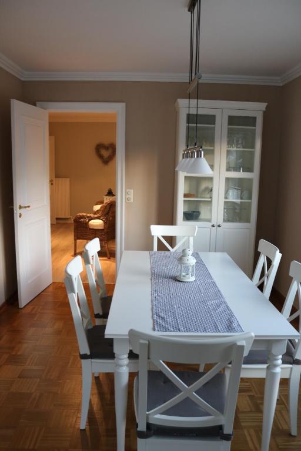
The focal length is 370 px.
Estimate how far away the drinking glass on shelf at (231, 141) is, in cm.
393.9
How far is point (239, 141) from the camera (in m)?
3.951
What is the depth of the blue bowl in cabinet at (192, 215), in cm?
401.6
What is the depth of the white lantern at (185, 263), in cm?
235.5
